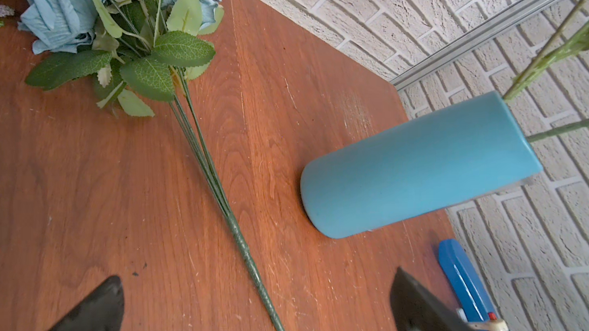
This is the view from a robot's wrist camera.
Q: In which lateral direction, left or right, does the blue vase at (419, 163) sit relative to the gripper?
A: Right!
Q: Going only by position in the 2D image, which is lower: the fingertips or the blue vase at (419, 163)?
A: The fingertips are lower in the 2D image.
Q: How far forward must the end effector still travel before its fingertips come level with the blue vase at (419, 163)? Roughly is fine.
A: 15 centimetres ahead.
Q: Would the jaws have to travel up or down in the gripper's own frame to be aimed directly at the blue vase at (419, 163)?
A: Go down.
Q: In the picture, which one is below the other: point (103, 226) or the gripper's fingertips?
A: The gripper's fingertips appear below point (103, 226) in the picture.
